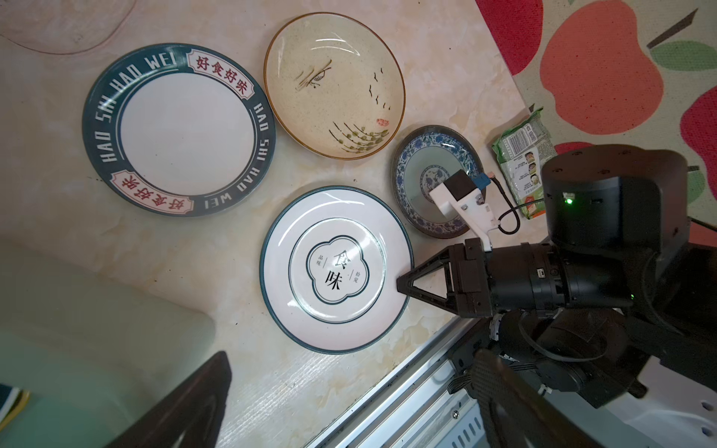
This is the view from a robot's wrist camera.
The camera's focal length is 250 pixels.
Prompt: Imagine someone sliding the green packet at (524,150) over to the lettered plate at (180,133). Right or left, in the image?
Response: left

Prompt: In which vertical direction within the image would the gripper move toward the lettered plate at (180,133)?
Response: up

